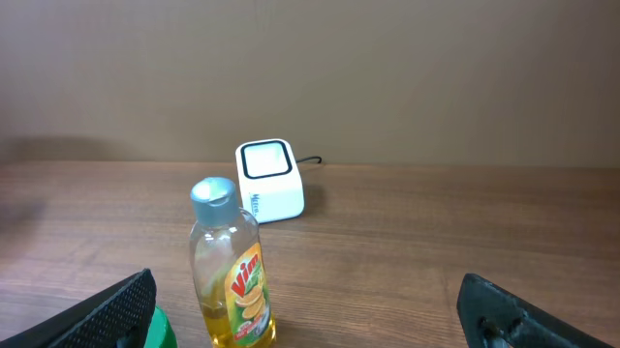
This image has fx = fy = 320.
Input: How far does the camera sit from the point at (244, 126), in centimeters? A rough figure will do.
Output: Looks like 64 cm.
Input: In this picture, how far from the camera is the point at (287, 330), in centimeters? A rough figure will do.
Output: It's roughly 30 cm from the lens.
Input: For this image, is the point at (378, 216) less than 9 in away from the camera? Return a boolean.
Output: false
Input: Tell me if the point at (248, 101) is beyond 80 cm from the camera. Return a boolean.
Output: false
